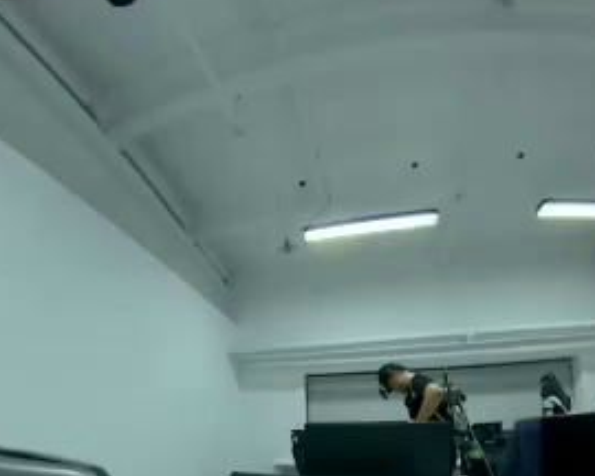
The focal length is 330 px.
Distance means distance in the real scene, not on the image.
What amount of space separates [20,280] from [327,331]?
3690 mm

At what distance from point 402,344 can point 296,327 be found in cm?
133.5

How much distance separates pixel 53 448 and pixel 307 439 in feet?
4.005

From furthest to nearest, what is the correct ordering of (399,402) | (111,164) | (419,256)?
(419,256) > (399,402) > (111,164)

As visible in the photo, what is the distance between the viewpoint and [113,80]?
2.322 meters

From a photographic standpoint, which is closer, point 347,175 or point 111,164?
point 111,164

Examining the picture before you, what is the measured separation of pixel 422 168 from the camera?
11.828ft

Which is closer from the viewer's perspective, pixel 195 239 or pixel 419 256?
pixel 195 239

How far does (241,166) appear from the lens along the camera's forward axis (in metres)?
3.354

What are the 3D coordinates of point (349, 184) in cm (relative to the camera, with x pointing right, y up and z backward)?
(53.6, 55.8, -374.7)

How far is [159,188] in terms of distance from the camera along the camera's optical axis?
3.230m

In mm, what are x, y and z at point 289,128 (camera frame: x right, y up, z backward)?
(-39, 938, -3062)

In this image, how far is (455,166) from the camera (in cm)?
358.5

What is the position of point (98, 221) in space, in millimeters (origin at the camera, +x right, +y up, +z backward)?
(-1261, 177, -1963)

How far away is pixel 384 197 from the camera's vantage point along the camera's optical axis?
151.02 inches

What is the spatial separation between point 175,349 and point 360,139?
2.483 meters

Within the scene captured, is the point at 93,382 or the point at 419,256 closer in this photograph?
the point at 93,382

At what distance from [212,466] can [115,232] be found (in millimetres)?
2462

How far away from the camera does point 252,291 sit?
4.749 m

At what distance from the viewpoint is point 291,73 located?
7.924 feet

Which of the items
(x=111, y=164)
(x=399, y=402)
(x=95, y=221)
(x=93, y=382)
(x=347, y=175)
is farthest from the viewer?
(x=399, y=402)

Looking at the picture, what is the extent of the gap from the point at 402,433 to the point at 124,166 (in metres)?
2.769

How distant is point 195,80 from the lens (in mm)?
2509
